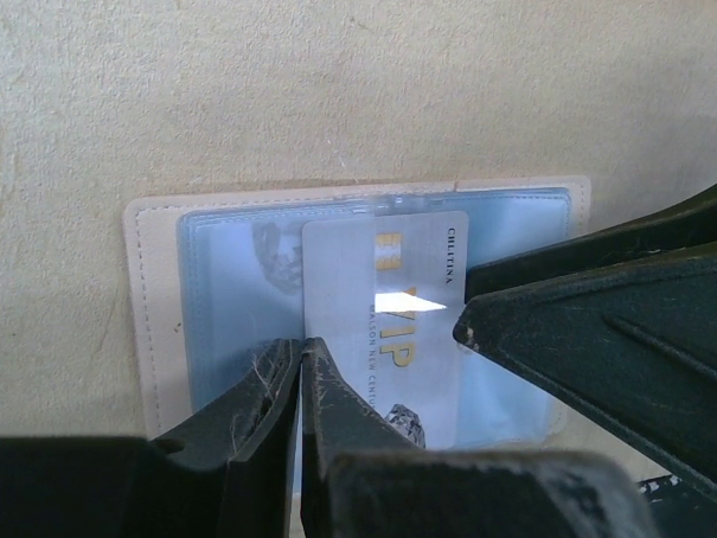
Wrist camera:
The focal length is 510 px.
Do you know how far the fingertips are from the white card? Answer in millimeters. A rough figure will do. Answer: 38 mm.
